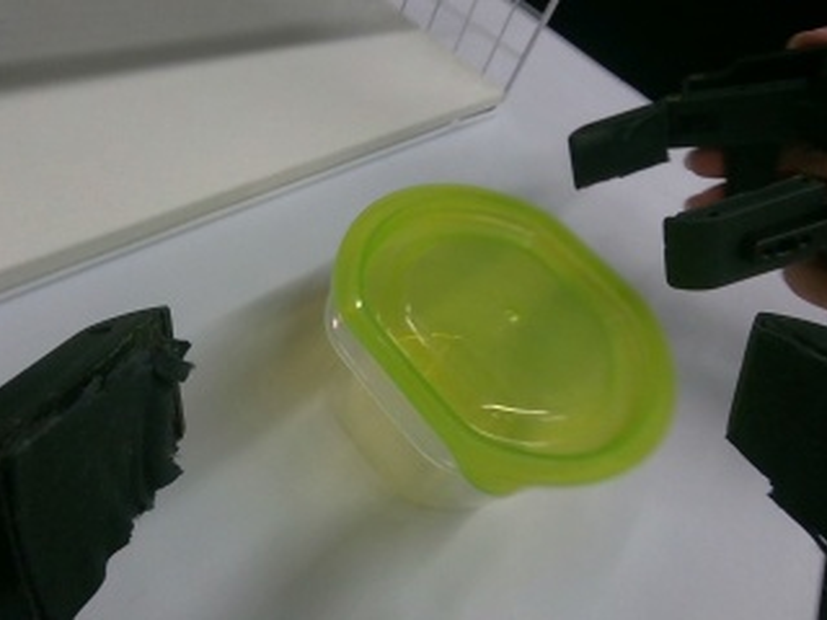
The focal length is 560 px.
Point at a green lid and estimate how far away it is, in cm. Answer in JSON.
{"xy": [507, 329], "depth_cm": 16.7}
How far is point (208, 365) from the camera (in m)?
0.185
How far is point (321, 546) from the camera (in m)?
0.162
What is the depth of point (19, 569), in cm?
5.6
